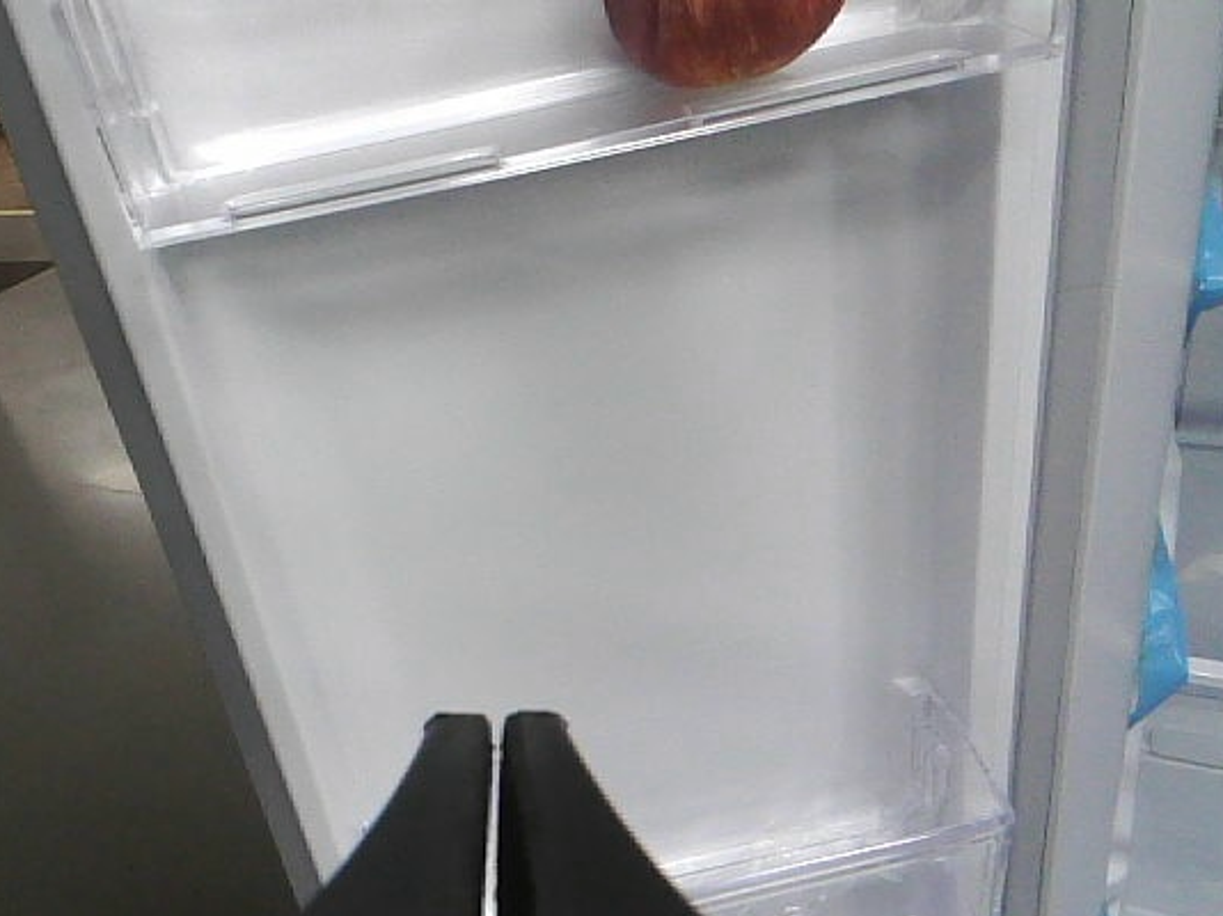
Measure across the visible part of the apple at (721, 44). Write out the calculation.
Actual size ≈ 5.5 cm
Endpoints: (619, 44), (814, 44)
Apparent size = 814 − 619 = 195 px
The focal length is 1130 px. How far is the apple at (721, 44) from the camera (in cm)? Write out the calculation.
Distance from the camera = focal length × actual size / apparent size = 1130 × 5.5 / 195 = 31.9 cm
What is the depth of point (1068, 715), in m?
0.522
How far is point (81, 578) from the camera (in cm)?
251.0
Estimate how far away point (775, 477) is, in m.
0.442
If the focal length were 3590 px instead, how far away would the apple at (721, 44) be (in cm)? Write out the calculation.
Distance from the camera = focal length × actual size / apparent size = 3590 × 5.5 / 195 = 101.3 cm
